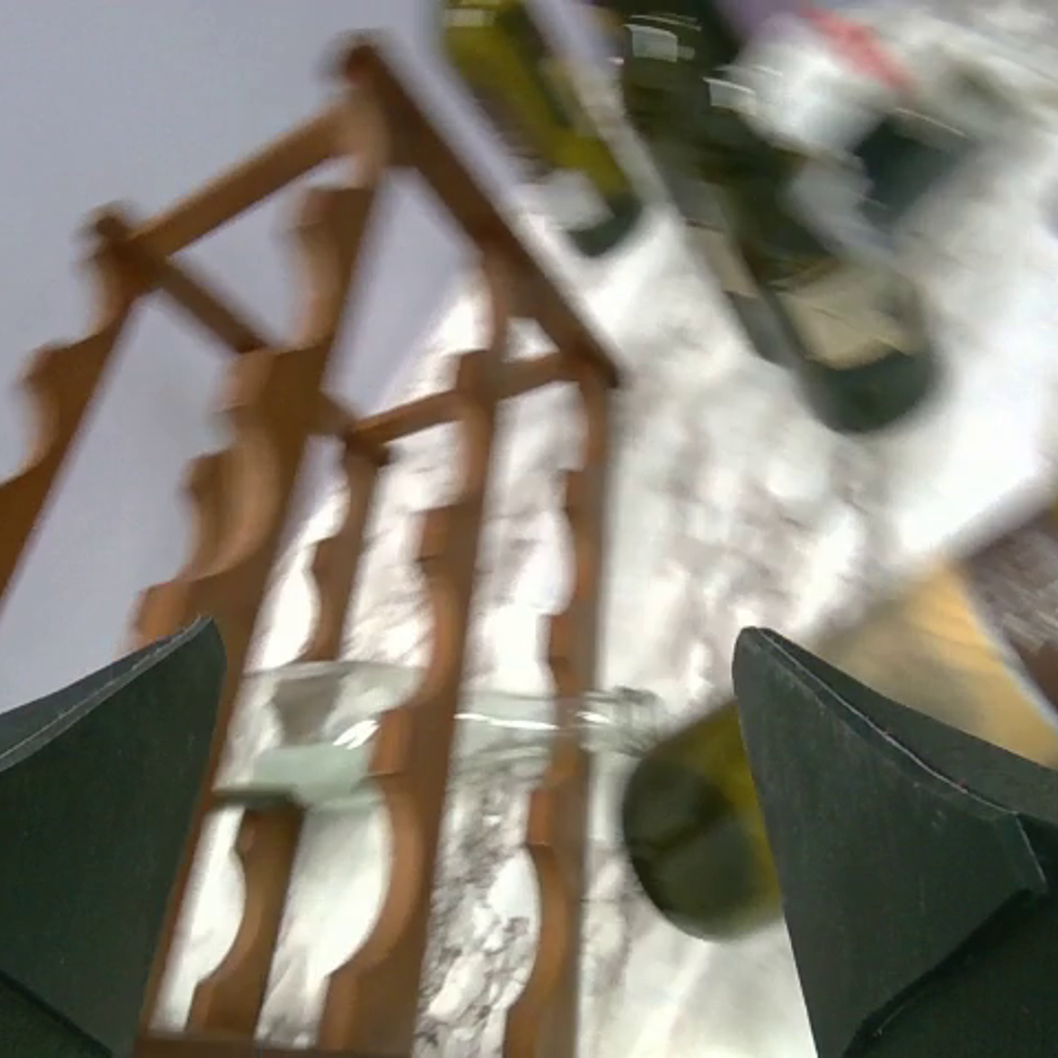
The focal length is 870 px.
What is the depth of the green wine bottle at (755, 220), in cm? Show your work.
True size: about 22.0 cm
Edge pixels: (624, 59), (909, 410)
Size in the image = sqrt((909 - 624)^2 + (410 - 59)^2) = 452 px
Distance from the camera = focal length * true size / size in the image = 870 * 22.0 / 452 = 42.3 cm
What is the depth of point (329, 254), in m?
0.354
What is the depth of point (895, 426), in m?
0.452
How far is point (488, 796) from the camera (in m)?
0.480
